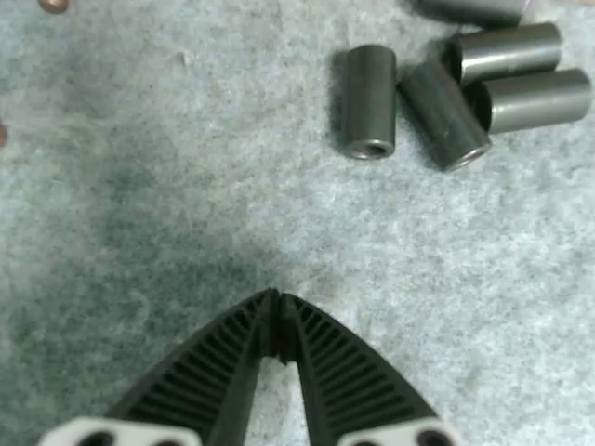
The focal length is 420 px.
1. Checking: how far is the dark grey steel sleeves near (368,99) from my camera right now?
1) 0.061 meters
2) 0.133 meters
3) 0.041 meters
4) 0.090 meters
2
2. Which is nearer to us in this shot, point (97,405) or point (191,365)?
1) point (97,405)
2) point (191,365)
2
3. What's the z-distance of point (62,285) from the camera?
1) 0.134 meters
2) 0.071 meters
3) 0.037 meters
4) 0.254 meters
1
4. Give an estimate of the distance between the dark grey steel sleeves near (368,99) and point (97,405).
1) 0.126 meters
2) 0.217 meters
1
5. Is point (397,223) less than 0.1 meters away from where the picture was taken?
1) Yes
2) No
2
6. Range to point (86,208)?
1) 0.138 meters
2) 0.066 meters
1
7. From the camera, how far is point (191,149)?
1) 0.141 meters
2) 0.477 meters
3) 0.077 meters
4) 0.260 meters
1
